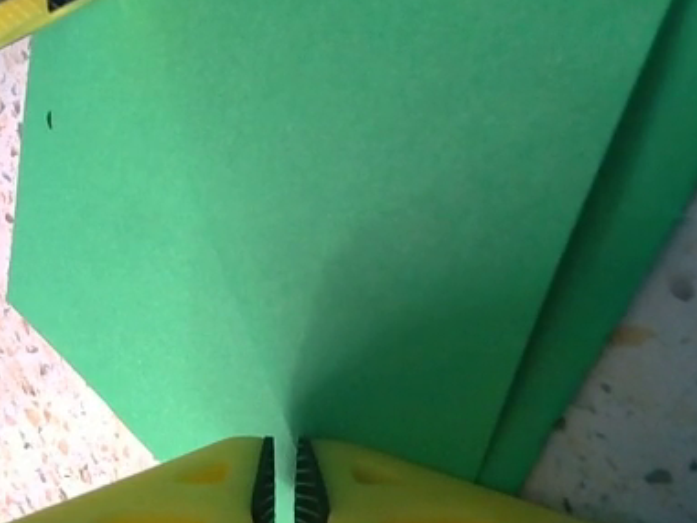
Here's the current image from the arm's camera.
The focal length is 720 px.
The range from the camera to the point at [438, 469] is 8.2 cm.
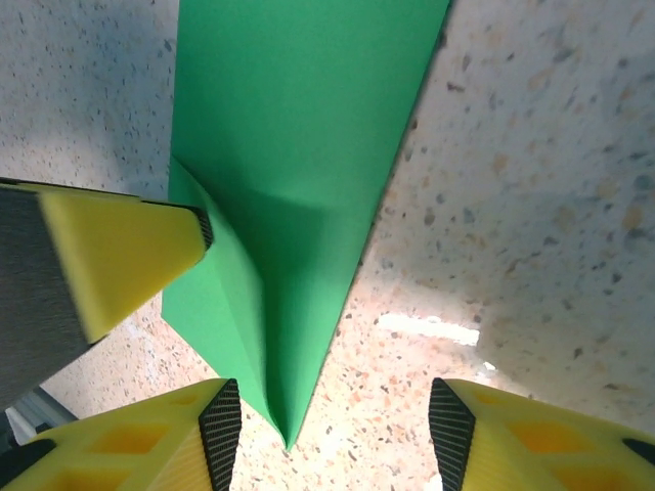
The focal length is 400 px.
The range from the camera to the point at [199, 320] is 18.1 cm.
